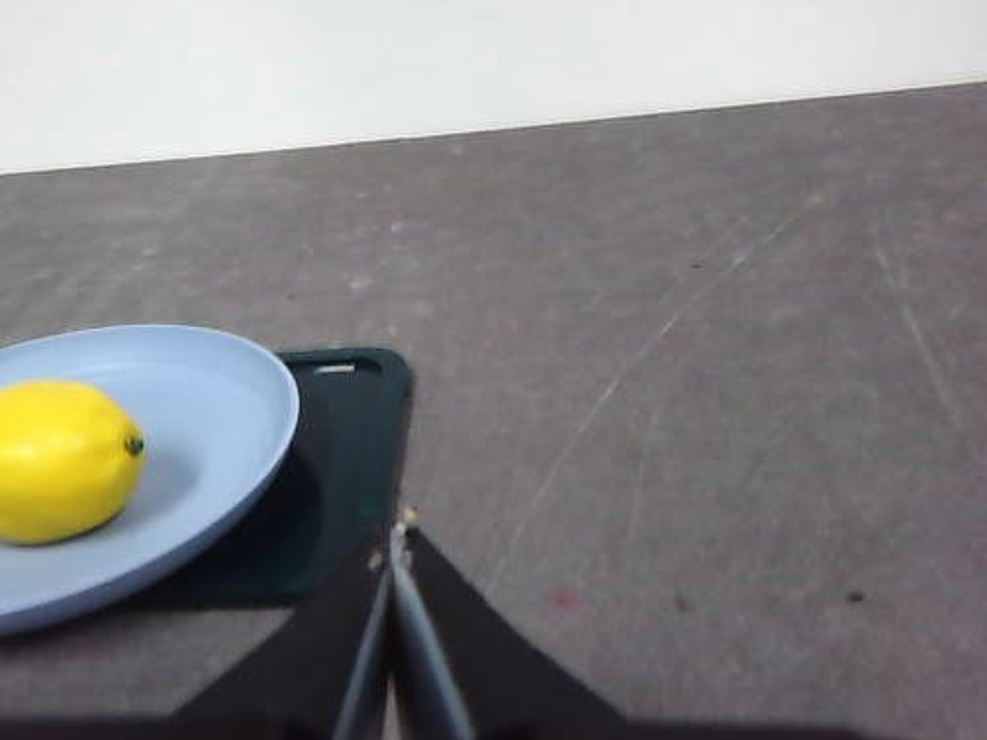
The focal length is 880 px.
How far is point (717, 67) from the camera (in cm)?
70.1
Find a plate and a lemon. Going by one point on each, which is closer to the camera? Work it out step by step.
Plate: at (208, 412), depth ≈ 38.8 cm
Lemon: at (36, 461), depth ≈ 30.6 cm
Depths: 30.6 < 38.8
Closer to the camera: lemon
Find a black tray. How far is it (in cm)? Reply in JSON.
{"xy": [347, 441], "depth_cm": 37.2}
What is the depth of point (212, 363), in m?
0.404
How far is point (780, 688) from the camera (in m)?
0.251
